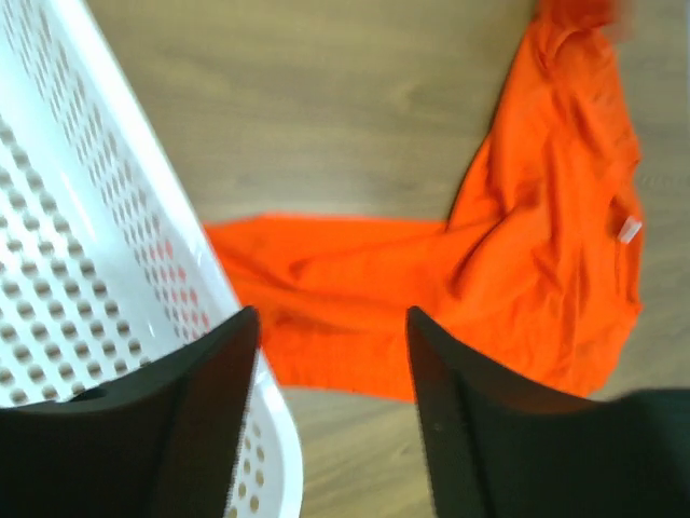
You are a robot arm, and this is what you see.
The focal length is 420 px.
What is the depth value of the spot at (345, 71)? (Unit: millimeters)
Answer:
Roughly 327 millimeters
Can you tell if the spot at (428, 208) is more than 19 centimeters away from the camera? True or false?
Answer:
True
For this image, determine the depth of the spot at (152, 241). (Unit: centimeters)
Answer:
Roughly 17.6 centimeters
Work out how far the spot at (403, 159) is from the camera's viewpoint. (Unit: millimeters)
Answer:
Roughly 357 millimeters
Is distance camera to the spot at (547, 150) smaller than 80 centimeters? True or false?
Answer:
True
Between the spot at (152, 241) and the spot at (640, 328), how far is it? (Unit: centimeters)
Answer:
Roughly 62.9 centimeters
